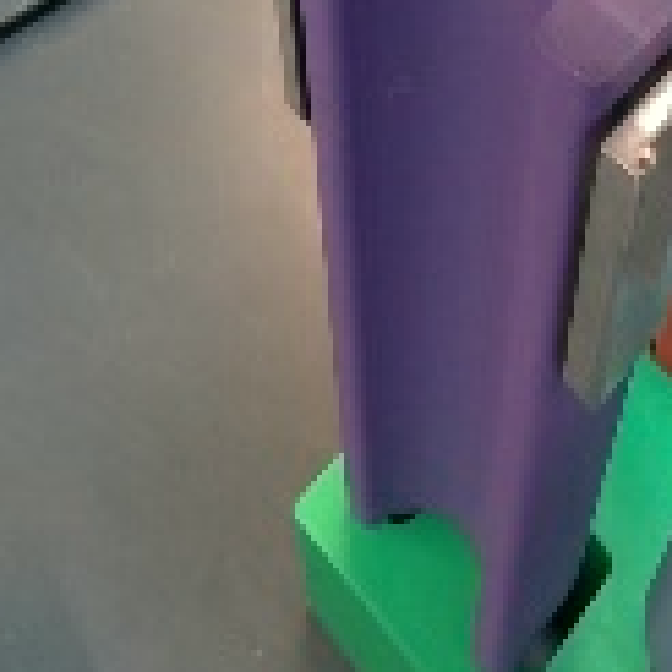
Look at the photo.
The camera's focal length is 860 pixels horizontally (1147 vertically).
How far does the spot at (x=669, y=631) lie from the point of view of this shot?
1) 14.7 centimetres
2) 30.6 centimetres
1
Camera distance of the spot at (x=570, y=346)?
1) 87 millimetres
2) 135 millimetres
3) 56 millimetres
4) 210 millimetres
2
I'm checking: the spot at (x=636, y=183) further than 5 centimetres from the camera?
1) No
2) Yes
2
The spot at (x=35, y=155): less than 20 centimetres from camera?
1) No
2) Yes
1
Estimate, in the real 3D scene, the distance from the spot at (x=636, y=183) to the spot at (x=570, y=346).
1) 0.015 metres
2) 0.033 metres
2
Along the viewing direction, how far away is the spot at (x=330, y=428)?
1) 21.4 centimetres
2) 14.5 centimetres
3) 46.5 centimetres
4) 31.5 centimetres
4
